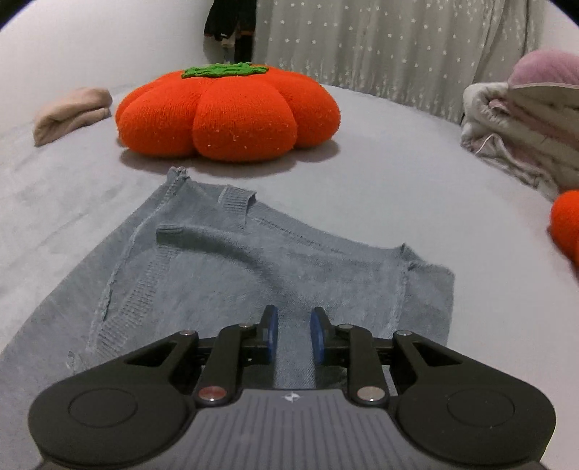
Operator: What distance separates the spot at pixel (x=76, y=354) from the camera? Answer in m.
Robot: 0.115 meters from the camera.
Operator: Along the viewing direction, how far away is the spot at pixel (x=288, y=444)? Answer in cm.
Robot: Maybe 4.1 centimeters.
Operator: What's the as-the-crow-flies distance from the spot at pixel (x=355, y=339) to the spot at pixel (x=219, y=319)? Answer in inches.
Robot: It comes to 3.5 inches.
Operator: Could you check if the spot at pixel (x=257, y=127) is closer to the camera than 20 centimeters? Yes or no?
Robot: No
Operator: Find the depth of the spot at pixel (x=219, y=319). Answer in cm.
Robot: It's about 14.9 centimeters away.
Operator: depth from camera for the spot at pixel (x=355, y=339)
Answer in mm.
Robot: The spot at pixel (x=355, y=339) sits about 86 millimeters away.
